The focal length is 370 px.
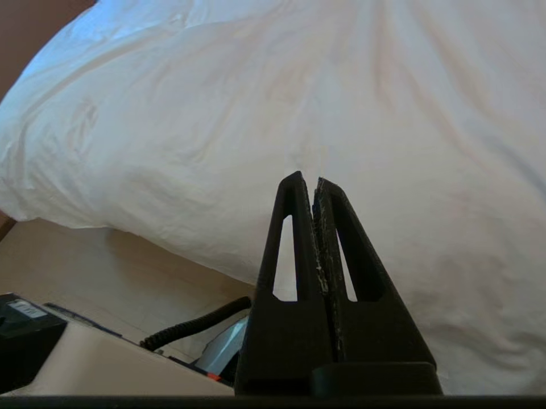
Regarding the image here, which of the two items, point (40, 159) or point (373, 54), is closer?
point (373, 54)

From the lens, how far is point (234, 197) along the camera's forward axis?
518mm

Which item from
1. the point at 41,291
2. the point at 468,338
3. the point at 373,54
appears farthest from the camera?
the point at 41,291

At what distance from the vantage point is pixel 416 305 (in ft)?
1.18

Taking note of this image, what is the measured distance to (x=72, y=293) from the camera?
4.751ft

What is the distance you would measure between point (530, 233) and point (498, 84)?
14.0 cm

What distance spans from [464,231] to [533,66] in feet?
0.54

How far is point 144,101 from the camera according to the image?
2.388 feet

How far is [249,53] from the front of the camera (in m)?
0.64

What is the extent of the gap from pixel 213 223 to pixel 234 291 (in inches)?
24.52

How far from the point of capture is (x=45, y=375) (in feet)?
0.82

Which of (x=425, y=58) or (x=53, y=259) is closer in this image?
(x=425, y=58)

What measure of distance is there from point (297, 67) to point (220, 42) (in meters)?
0.27

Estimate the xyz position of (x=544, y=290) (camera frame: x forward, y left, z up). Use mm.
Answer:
(297, -227, -72)

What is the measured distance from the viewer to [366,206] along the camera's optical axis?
36.7 cm

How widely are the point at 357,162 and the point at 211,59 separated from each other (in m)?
0.44

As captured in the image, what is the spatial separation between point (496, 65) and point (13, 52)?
2146mm

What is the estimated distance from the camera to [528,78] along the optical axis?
31.8cm

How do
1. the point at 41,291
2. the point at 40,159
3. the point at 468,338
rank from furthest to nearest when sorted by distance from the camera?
the point at 41,291
the point at 40,159
the point at 468,338

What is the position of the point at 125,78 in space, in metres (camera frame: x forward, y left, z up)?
(0.841, 0.331, 0.284)

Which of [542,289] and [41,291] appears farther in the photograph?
[41,291]

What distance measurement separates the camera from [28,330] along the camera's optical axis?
0.820 feet

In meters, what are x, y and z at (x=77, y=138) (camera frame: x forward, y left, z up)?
(0.801, 0.418, 0.142)
